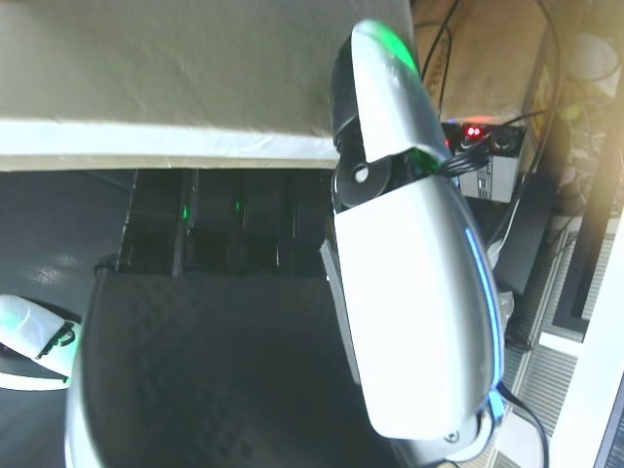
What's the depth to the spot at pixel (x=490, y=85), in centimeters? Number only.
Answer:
50
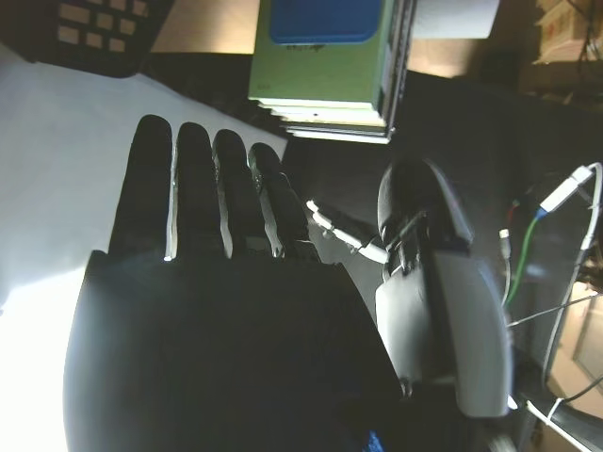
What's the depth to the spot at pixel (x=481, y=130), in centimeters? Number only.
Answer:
94
